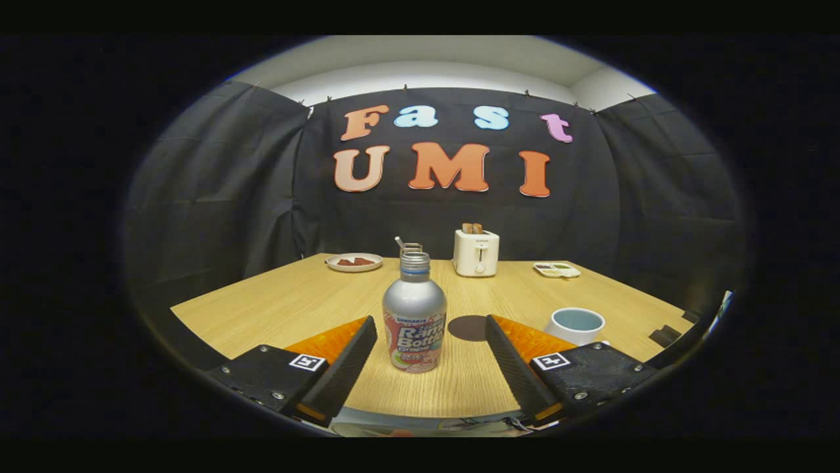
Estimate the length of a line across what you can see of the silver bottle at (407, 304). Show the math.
Physical size: about 6.1 cm
Edges: (382, 303), (446, 308)
Size in pixels = sqrt((446 - 382)^2 + (308 - 303)^2) = 64 px
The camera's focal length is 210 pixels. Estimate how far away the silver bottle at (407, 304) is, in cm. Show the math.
Distance from the camera = focal length * physical size / size in pixels = 210 * 6.1 / 64 = 20.0 cm
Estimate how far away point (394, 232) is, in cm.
88.0
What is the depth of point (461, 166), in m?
0.796
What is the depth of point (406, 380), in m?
0.194
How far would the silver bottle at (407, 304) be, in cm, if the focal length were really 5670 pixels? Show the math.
Distance from the camera = focal length * physical size / size in pixels = 5670 * 6.1 / 64 = 540.4 cm
